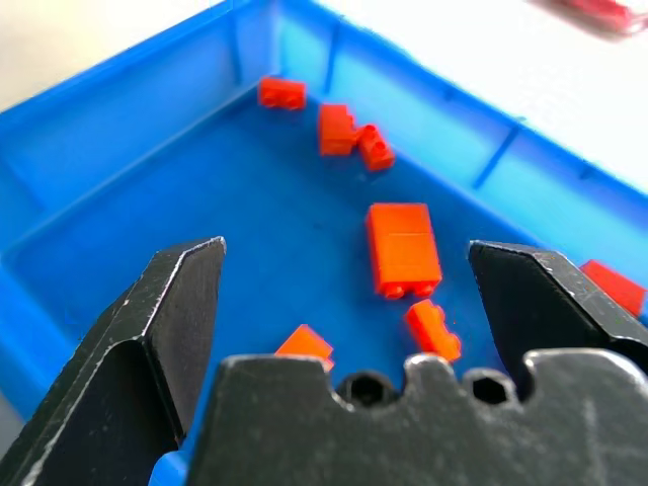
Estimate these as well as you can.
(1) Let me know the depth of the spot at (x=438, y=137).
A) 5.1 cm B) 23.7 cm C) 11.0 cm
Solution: B
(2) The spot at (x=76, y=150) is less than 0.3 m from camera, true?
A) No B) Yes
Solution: B
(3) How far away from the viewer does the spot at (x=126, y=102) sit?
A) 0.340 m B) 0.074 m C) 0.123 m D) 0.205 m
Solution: D
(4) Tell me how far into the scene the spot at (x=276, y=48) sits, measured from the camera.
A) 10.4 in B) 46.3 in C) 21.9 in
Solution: A
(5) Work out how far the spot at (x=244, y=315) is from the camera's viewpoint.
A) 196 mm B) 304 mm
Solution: A
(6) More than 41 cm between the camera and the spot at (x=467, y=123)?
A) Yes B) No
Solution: B
